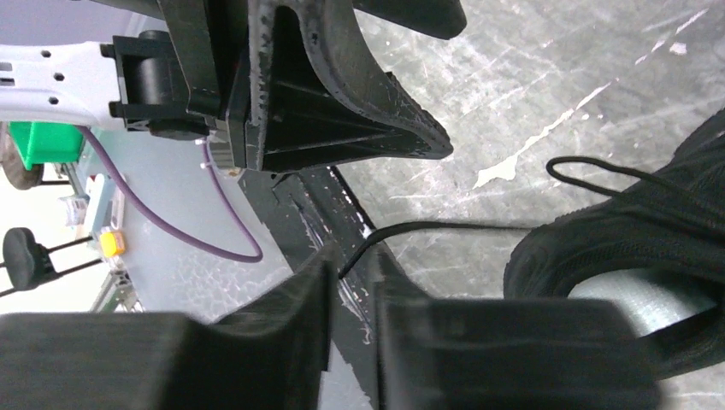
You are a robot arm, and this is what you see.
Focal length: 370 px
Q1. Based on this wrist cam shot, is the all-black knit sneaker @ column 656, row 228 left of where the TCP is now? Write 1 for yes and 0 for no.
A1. 0

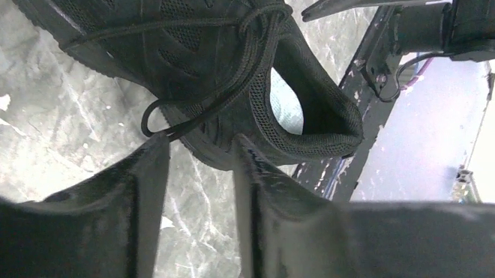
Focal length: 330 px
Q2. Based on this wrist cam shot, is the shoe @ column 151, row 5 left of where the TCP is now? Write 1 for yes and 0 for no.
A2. 1

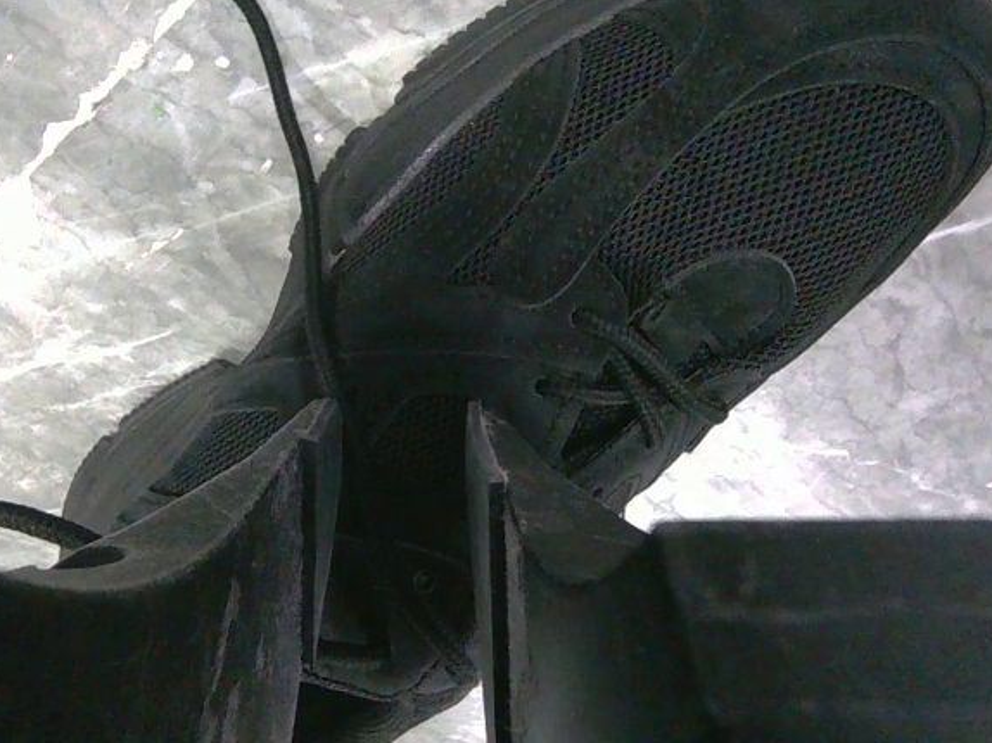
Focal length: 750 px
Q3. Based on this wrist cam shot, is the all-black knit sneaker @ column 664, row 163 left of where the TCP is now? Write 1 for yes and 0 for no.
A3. 0

